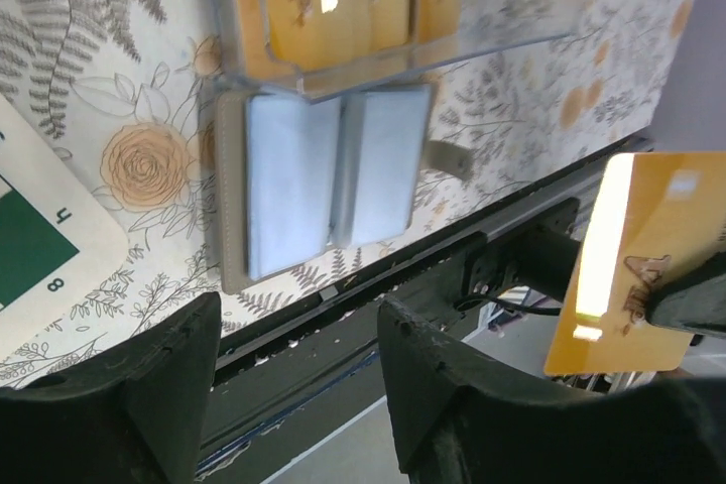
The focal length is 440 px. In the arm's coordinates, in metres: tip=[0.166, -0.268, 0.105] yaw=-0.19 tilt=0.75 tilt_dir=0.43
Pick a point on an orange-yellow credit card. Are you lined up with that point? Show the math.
Orange-yellow credit card: at (657, 227)
Spot straight below the gripper: (184, 216)
Offset right in the picture ≈ 0.095 m
Offset up in the picture ≈ 0.027 m, after correcting for the viewing angle (in raw pixels, the point is below the landing spot)
Picture right, in the arm's axes = (cos(yaw), sin(yaw)) = (cos(-0.19), sin(-0.19)) = (0.982, -0.189)
Picture up, in the arm's axes = (-sin(yaw), cos(yaw)) = (0.189, 0.982)
Move = offset right * picture right + offset up * picture up = 0.095 * (0.982, -0.189) + 0.027 * (0.189, 0.982) = (0.098, 0.009) m
New position = tip + move = (0.166, -0.268) + (0.098, 0.009) = (0.264, -0.259) m
Length of the move = sqrt(0.098^2 + 0.009^2) = 0.098 m
Lined up (within 0.02 m)? 0.098 >= 0.02, so no
